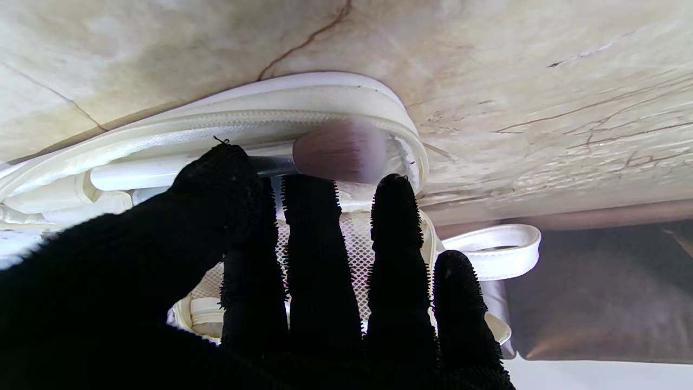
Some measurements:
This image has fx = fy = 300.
point 550,160 depth from viewpoint (cm): 18
less depth (point 130,143 vs point 257,45): point 257,45
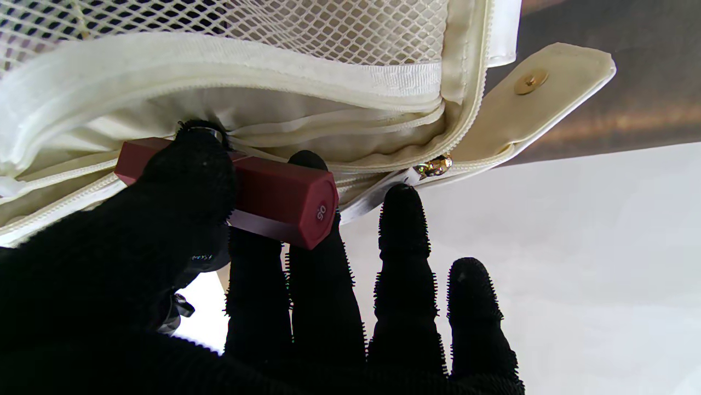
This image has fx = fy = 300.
the dark red lipstick near 274,198 depth from viewpoint (cm): 10
less depth (point 559,187 vs point 434,129): point 434,129
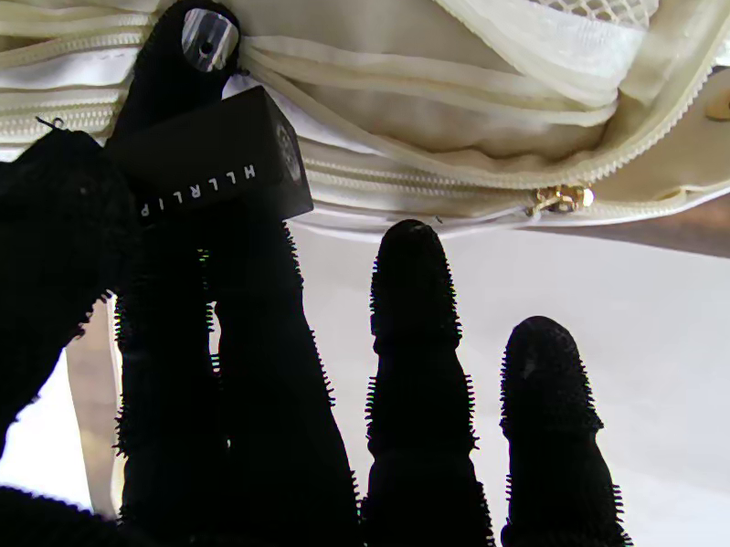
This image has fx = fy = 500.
the black lipstick box near 215,169 depth from viewpoint (cm): 11
less depth (point 264,15 vs point 712,329): point 264,15
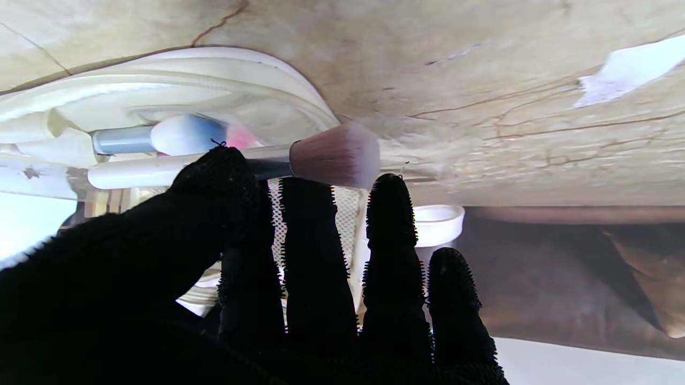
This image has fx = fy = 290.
point 609,266 depth from viewpoint (cm): 43
less depth (point 218,108 vs point 598,153): point 218,108
